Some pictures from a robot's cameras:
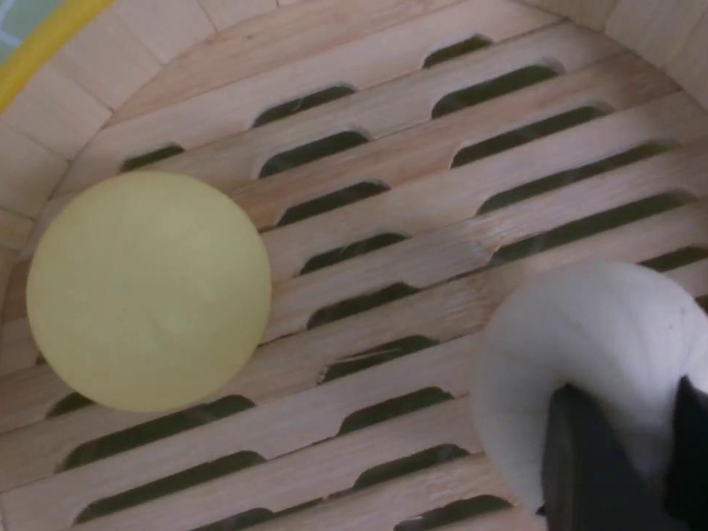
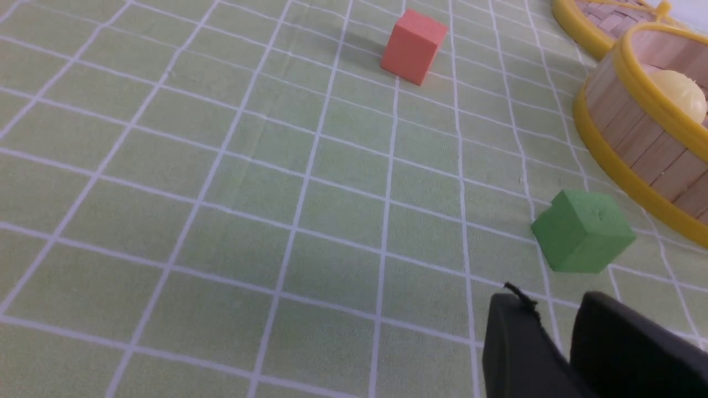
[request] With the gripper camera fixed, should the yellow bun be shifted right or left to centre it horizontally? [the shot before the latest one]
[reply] right
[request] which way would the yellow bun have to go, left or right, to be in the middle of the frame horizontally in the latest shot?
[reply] left
